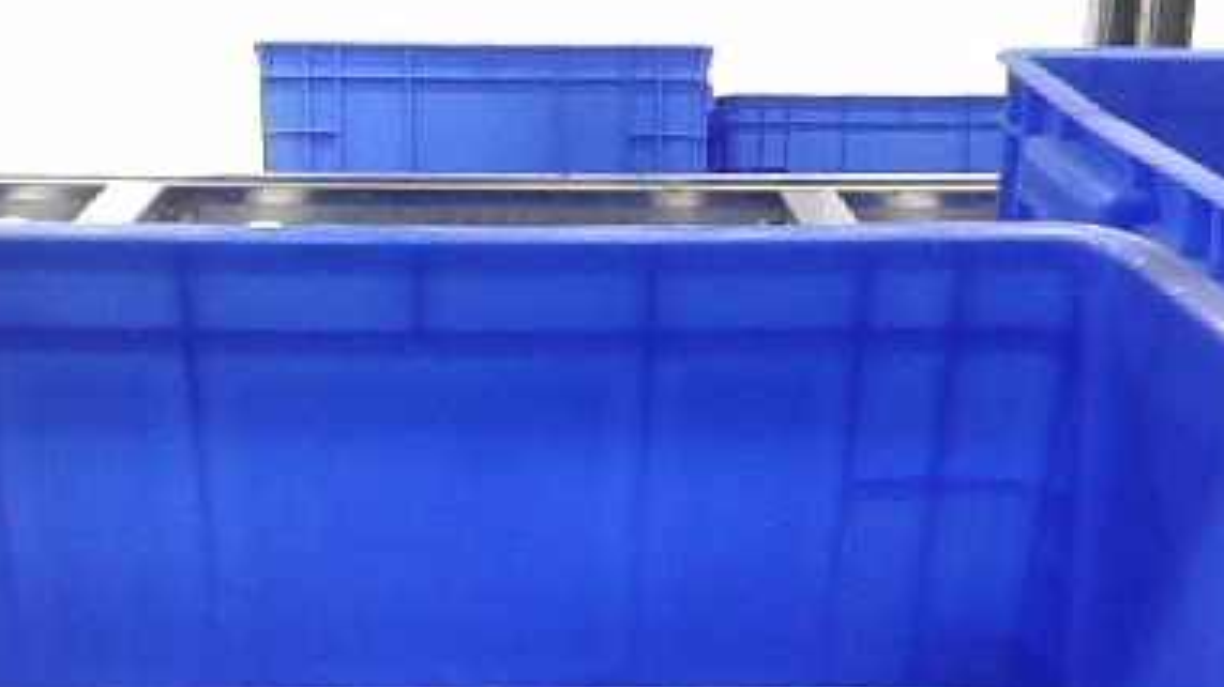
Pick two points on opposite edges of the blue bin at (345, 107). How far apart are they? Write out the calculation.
Actual span ≈ 42.7 cm
Edges: (265, 109), (708, 109)
Span in pixels = 708 − 265 = 443 px
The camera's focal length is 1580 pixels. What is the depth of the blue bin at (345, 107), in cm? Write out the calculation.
Depth = focal length × actual span / span in pixels = 1580 × 42.7 / 443 = 152.3 cm
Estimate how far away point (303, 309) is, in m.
0.474
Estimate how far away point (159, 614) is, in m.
0.518
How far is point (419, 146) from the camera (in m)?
1.529
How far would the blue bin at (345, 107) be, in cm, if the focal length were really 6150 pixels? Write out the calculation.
Depth = focal length × actual span / span in pixels = 6150 × 42.7 / 443 = 592.8 cm
